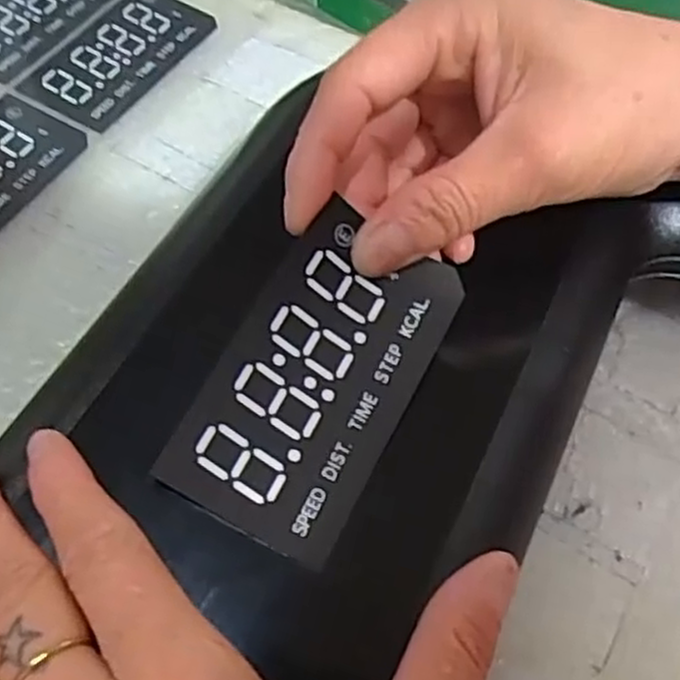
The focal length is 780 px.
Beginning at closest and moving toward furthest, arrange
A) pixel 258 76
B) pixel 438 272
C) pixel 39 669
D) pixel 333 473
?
pixel 39 669 < pixel 333 473 < pixel 438 272 < pixel 258 76

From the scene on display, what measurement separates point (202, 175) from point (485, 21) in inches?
5.82

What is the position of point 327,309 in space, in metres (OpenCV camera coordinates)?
(-0.004, -0.009, 0.216)

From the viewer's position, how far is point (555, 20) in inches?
8.24

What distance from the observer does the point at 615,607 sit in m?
0.24

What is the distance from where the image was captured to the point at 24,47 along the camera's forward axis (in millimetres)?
348

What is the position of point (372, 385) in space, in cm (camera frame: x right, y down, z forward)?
(0.9, 1.3, 21.3)

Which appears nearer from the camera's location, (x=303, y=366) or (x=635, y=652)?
(x=303, y=366)

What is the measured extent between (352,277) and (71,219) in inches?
5.45

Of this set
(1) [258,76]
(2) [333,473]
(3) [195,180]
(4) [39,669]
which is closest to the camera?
(4) [39,669]

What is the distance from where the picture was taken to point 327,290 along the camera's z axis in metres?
0.22

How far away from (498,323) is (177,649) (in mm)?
185

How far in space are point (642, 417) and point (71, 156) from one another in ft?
0.79

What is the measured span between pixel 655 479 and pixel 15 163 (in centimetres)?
26.9

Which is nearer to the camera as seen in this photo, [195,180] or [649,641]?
[649,641]

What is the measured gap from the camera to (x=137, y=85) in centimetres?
34.2

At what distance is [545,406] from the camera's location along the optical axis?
22.9cm

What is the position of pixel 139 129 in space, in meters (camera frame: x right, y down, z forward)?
(-0.086, -0.090, 0.329)

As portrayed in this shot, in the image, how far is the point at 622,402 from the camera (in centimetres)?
27.8

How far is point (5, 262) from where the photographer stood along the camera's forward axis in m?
0.29

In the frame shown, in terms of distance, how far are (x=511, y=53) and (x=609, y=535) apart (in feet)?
0.49

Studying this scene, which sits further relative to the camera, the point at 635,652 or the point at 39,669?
the point at 635,652

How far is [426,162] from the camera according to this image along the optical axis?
24.3cm
